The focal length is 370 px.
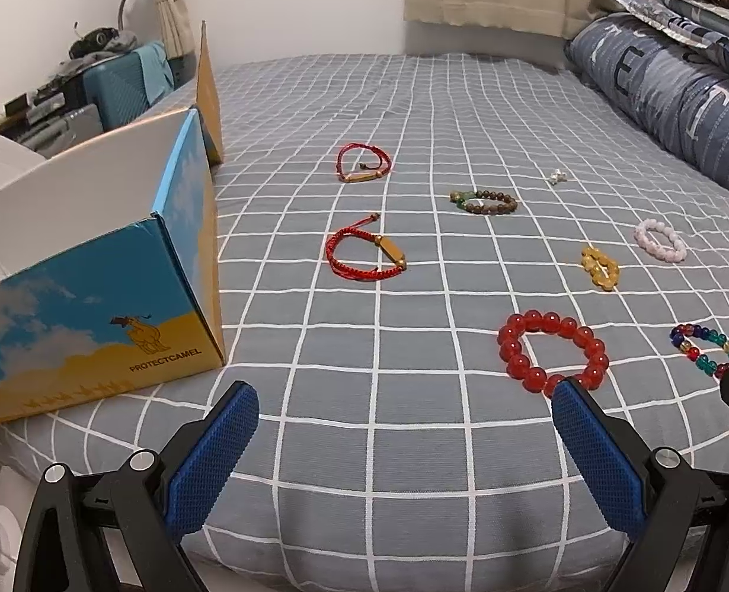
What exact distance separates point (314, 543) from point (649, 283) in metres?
0.328

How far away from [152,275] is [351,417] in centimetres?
13.0

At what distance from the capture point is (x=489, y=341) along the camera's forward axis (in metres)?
0.223

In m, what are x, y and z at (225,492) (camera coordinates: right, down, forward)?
(-0.077, 0.106, 0.166)

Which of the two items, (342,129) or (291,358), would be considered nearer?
(291,358)

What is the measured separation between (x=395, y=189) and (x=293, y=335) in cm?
21.9

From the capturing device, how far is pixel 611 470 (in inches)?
2.47

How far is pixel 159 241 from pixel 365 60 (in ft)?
3.827

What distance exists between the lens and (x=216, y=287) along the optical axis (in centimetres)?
28.2

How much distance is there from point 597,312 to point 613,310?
0.016 meters

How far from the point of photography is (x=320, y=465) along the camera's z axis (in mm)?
173

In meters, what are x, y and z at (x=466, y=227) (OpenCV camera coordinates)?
(0.093, -0.063, 0.322)

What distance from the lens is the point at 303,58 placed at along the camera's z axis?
42.39 inches

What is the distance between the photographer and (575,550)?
12.5cm

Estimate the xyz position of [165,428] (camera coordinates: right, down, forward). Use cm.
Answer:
(-12.5, 8.1, 19.0)

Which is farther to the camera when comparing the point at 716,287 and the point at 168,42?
the point at 168,42

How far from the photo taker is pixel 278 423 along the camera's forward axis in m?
0.190

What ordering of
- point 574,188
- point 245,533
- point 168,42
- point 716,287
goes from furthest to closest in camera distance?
point 168,42
point 574,188
point 716,287
point 245,533

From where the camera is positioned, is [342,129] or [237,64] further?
[237,64]

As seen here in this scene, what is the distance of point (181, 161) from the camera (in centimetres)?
21.4

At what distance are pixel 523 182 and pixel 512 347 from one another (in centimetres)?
27.5

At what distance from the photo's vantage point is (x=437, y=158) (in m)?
0.471

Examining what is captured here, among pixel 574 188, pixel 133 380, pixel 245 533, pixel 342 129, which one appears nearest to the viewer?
pixel 245 533
